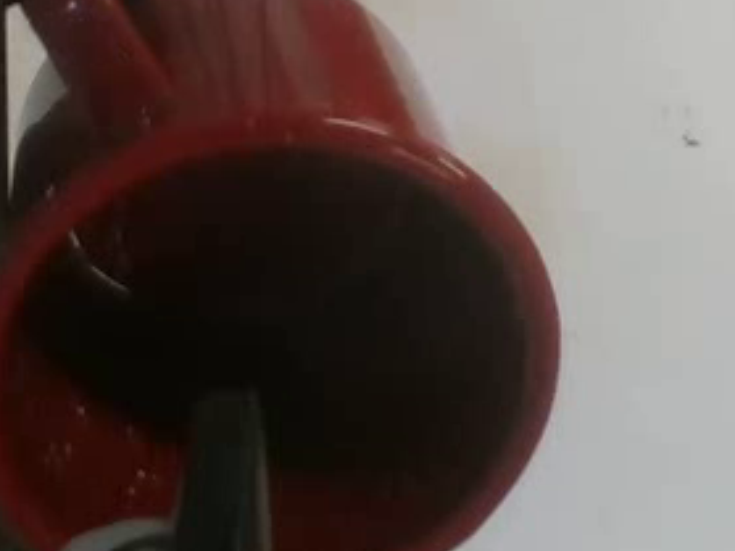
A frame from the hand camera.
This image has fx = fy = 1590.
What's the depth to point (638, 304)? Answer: 57.9 cm
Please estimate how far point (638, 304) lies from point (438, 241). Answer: 27.3 cm
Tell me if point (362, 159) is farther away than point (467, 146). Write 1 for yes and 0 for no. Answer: 0
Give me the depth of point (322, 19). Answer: 28.9 cm
